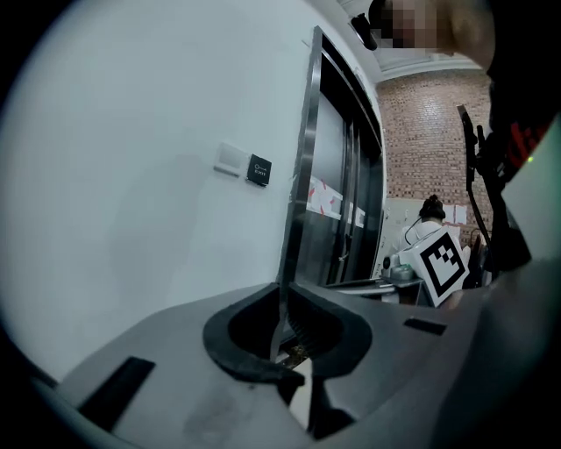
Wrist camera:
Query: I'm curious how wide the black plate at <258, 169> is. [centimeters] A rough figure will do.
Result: 7
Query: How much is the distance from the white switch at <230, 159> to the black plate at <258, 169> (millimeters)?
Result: 93
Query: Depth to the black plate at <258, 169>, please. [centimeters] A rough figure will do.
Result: 41
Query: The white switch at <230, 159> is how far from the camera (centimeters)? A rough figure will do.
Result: 35
